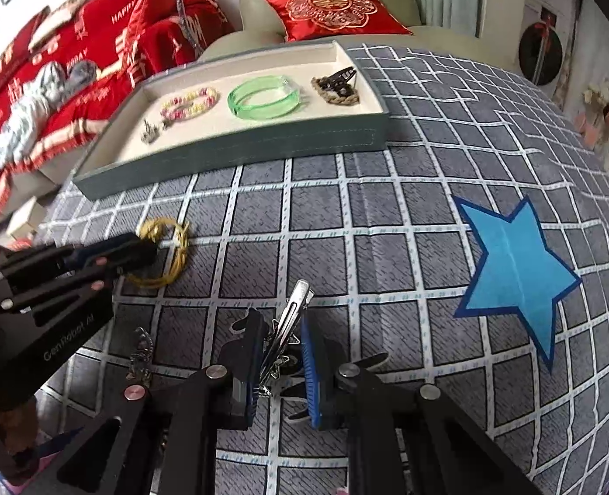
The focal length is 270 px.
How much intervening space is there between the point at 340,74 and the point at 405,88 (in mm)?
86

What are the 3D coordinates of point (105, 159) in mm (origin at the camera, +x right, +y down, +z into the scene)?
(-223, -103, 232)

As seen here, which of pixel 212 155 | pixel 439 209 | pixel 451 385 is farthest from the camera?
pixel 212 155

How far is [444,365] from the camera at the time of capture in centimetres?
11.9

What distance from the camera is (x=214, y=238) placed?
17.1 centimetres

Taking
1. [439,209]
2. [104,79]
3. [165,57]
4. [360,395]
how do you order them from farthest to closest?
1. [104,79]
2. [165,57]
3. [439,209]
4. [360,395]

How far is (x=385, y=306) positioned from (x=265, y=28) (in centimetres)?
114.9

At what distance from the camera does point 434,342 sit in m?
0.126

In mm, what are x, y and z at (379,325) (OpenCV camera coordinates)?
(40, 41, 134)

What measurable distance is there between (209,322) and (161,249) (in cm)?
6.9

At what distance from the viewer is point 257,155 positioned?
199 millimetres

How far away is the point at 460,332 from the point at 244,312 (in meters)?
0.123

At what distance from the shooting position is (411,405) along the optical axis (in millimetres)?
62

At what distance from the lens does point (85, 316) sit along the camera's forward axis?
0.086m

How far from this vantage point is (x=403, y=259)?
0.500 feet

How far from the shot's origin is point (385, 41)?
0.577m

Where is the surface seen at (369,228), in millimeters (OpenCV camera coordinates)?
(41, -12, 165)

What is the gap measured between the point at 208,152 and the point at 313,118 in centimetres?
8.4

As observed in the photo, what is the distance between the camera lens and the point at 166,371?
128 millimetres

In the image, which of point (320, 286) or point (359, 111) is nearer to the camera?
point (320, 286)

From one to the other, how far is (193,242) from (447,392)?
0.180 meters

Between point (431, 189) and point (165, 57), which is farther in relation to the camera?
point (165, 57)

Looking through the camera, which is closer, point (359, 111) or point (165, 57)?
point (359, 111)
